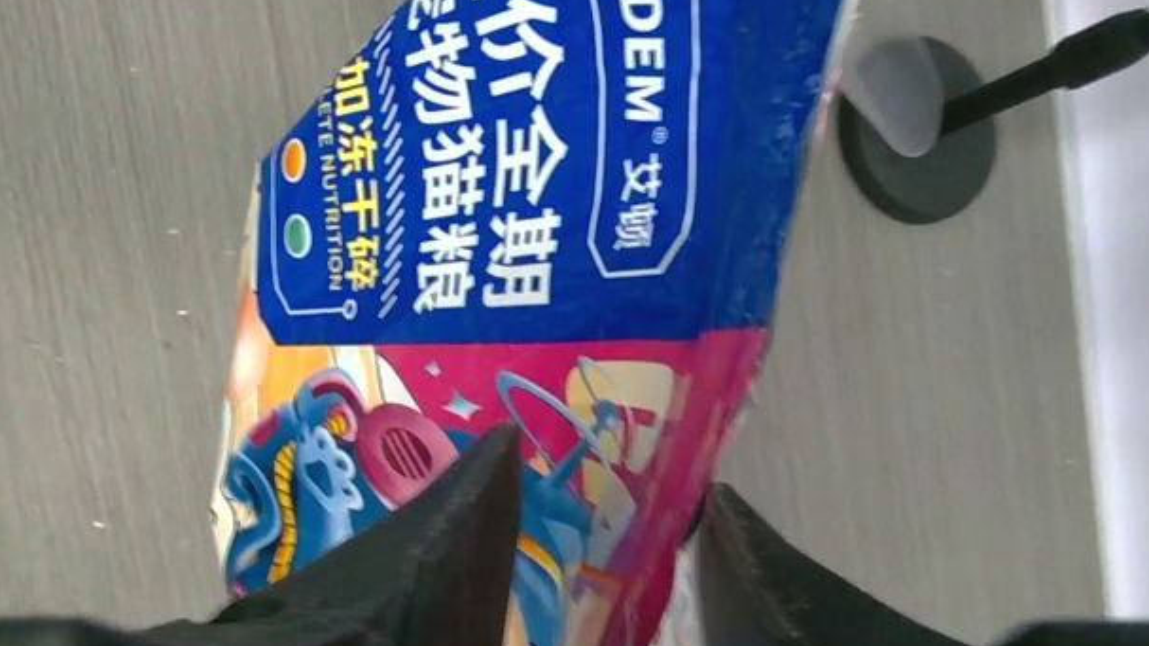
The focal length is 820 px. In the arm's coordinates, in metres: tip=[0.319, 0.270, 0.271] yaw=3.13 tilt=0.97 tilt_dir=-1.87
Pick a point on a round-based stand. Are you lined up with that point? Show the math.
Round-based stand: pixel (924, 186)
Spot straight below the gripper: (601, 494)
Gap right in the image ≈ 0.294 m
Gap up in the image ≈ 0.153 m
Image right, in the arm's axes = (cos(yaw), sin(yaw)) = (cos(3.13), sin(3.13)) = (-1.000, 0.012)
Image up, in the arm's axes = (-sin(yaw), cos(yaw)) = (-0.012, -1.000)
Move = gap right × image right + gap up × image up = 0.294 × (-1.000, 0.012) + 0.153 × (-0.012, -1.000) = (-0.296, -0.149) m
New position = tip + move = (0.319, 0.270) + (-0.296, -0.149) = (0.023, 0.121) m
Length of the move = √((-0.296)² + (-0.149)²) = 0.331 m
Lined up (within 0.02 m)? 0.331 ≥ 0.02, so no
